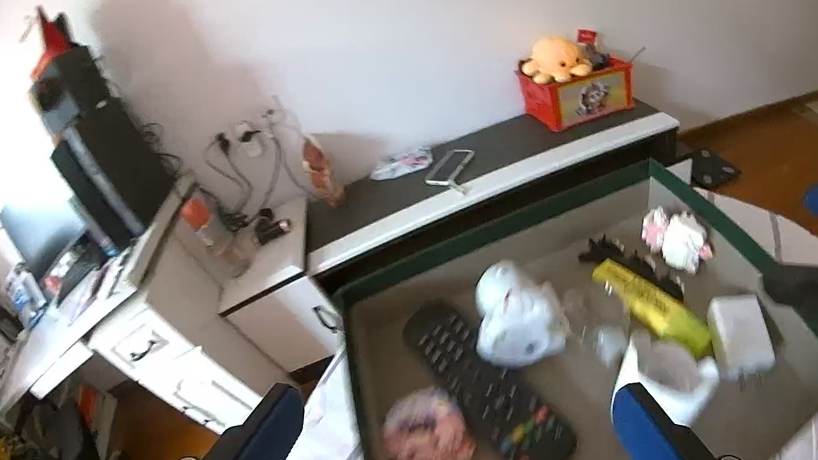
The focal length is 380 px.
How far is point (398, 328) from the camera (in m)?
0.282
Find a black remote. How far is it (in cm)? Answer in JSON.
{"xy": [502, 412], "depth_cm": 21.5}
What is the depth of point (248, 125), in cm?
94.0
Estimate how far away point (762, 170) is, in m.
1.222
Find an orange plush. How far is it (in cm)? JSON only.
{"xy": [556, 57], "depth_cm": 90.4}
